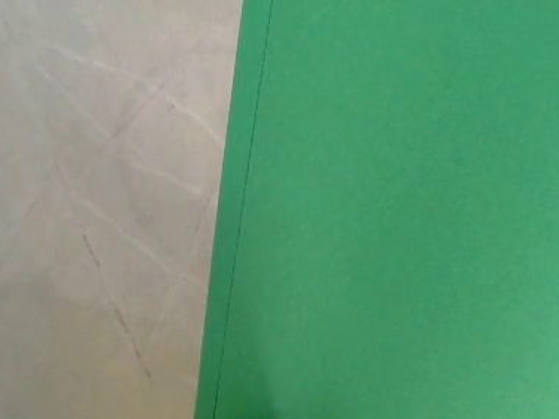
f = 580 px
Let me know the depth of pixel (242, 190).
0.085 m
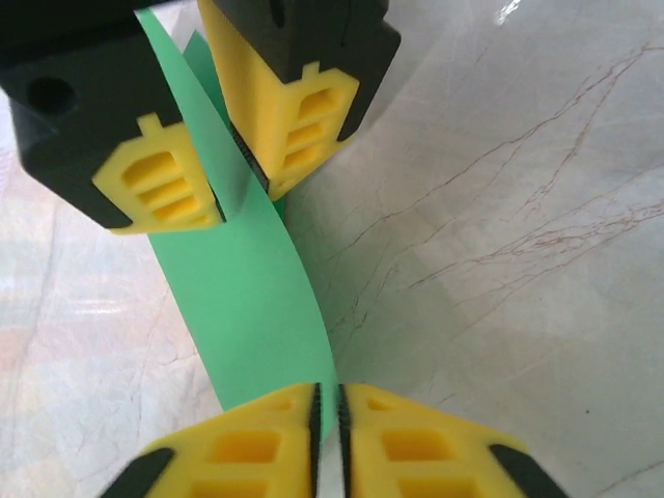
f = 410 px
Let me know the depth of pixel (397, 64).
0.134 m
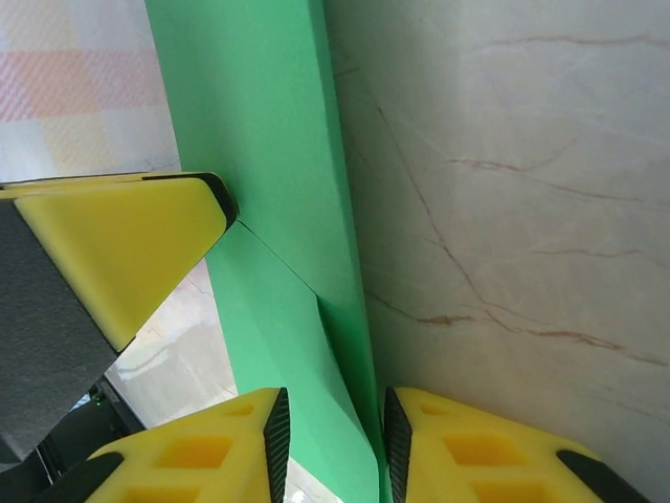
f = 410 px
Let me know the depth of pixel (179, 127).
0.128 m
